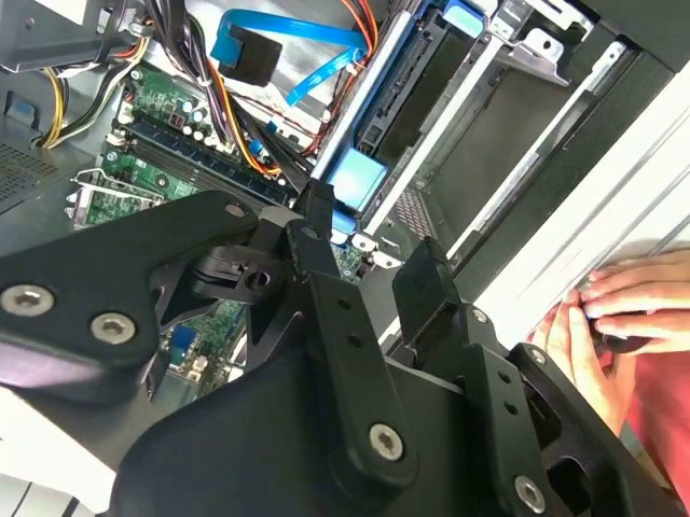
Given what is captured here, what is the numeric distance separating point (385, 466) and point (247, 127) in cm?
26.7

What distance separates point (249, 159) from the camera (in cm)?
30.6

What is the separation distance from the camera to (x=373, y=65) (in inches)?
7.62

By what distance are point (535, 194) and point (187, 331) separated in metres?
0.363

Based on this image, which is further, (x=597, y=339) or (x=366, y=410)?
(x=597, y=339)

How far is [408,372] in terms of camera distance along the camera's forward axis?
0.088m

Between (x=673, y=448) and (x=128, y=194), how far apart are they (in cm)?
68.5

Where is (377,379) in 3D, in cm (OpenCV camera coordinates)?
(0.6, 2.1, 7.2)

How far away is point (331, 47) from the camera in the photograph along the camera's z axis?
0.322m

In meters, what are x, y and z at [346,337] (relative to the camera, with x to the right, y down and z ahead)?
(0.001, 0.015, 0.078)

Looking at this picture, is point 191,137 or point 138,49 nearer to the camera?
point 138,49

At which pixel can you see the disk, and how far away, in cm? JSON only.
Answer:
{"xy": [356, 179], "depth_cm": 21.0}

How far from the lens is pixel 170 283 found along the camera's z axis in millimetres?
85

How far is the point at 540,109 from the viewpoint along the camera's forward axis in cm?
22.8

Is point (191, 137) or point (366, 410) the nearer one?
point (366, 410)

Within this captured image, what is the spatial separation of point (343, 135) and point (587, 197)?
27.6 cm

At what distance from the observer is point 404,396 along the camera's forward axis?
0.268 feet

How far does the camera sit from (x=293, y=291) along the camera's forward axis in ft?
0.313
